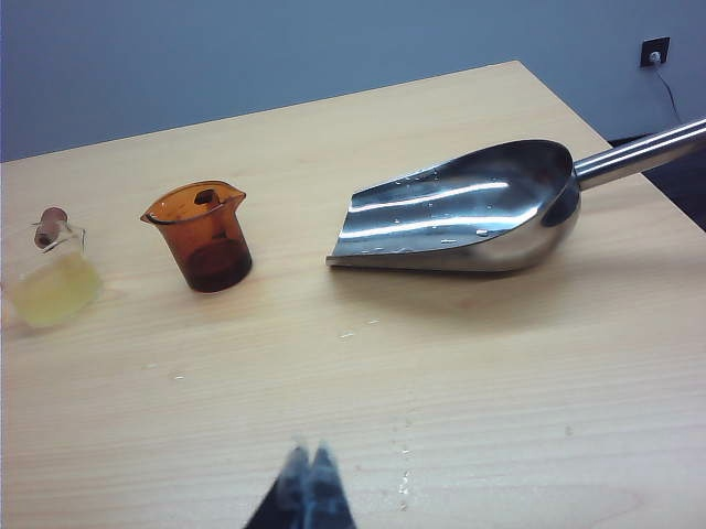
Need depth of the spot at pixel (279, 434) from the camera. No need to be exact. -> The distance from the camera to the spot at pixel (279, 434) comes out to 25 cm.
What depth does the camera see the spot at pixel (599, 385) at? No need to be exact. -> Measured from the camera, the spot at pixel (599, 385) is 24 cm away.
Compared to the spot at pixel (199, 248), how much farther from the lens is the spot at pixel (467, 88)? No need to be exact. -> Subtracting the depth of the spot at pixel (199, 248) from that of the spot at pixel (467, 88) gives 26 cm.
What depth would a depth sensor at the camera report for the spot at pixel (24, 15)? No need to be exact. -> From where the picture was taken, the spot at pixel (24, 15) is about 157 cm away.
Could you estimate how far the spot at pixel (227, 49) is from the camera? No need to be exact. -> From where the picture was taken, the spot at pixel (227, 49) is about 162 cm away.
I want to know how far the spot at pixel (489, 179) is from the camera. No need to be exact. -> The z-distance from the camera to the spot at pixel (489, 179) is 35 cm.
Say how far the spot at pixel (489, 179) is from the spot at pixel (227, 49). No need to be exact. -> Going straight from the spot at pixel (489, 179) to the spot at pixel (227, 49) covers 151 cm.
